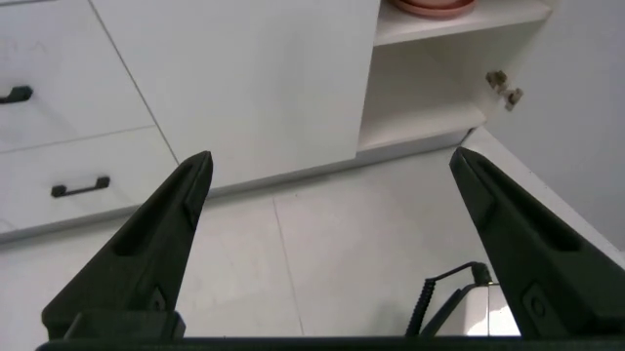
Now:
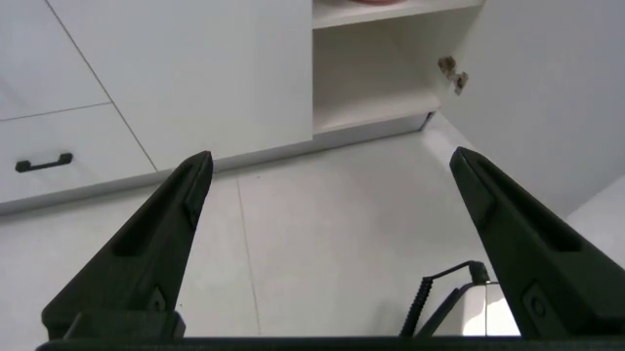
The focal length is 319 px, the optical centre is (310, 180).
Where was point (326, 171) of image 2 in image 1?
[366, 188]
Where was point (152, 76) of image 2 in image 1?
[203, 98]
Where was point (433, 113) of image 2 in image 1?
[475, 128]
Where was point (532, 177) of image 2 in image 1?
[595, 201]
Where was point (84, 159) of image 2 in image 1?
[121, 183]
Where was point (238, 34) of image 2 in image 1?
[299, 54]
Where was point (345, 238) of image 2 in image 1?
[392, 262]
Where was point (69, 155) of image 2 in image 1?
[107, 179]
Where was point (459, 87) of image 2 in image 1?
[511, 103]
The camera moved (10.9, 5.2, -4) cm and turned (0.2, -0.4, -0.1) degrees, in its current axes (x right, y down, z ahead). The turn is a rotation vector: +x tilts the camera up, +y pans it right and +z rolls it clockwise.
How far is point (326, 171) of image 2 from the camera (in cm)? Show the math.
In image 1: (366, 188)
Lens distortion: small
With the camera's turn undone = (366, 188) rotated by (-0.2, 0.4, 0.1) degrees = (368, 189)
Shift in x = 368 - 326 = 42 px
Pixels from centre = 368 - 310 = 58 px
Depth = (focal length * move right - pixels from centre * move ahead) / shift = (319 * 10.9 - 58 * (-4)) / 42 = (3477.1 - (-232)) / 42 = 3709.1 / 42 = 88.3 cm
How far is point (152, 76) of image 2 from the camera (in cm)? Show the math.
In image 1: (203, 98)
Lens distortion: small
With the camera's turn undone = (203, 98) rotated by (-0.2, 0.4, 0.1) degrees = (206, 99)
Shift in x = 206 - 152 = 54 px
Pixels from centre = 206 - 310 = -104 px
Depth = (focal length * move right - pixels from centre * move ahead) / shift = (319 * 10.9 - (-104) * (-4)) / 54 = (3477.1 - 416) / 54 = 3061.1 / 54 = 56.7 cm
